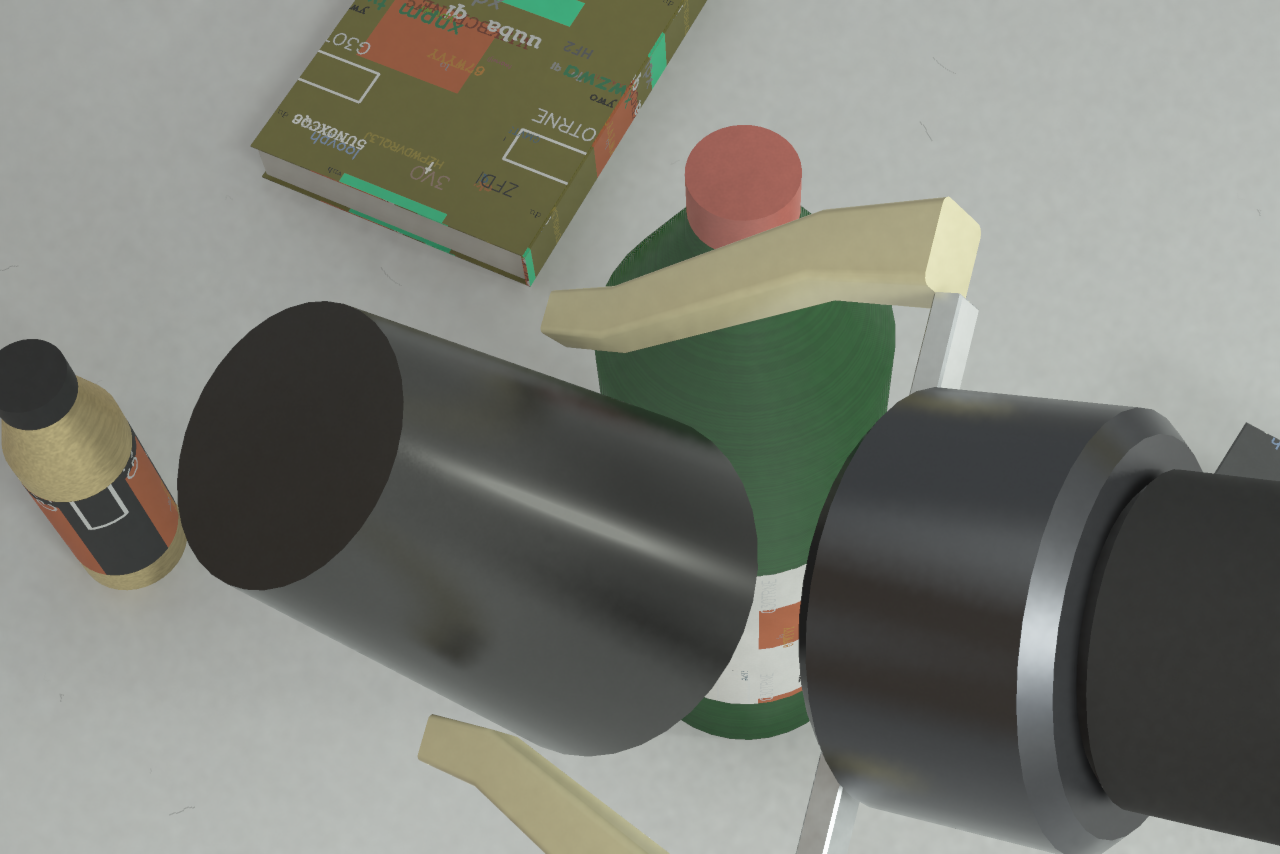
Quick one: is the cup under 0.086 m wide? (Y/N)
Y
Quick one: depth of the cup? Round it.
0.37 m
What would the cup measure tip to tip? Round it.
0.13 m
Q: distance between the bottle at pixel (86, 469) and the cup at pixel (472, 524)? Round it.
0.38 m
